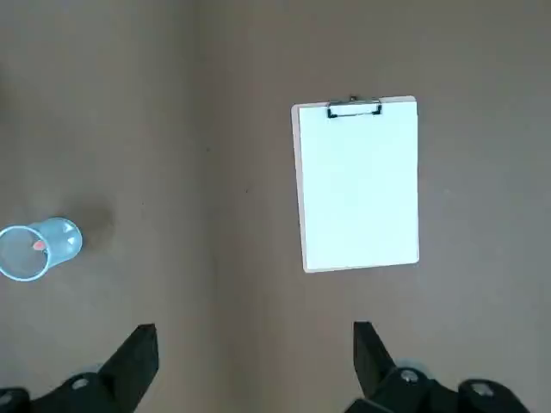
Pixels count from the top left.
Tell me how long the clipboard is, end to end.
approximately 31.5 cm
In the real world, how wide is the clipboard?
approximately 22.0 cm
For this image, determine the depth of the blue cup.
approximately 53.8 cm
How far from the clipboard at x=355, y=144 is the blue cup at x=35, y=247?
approximately 56.5 cm
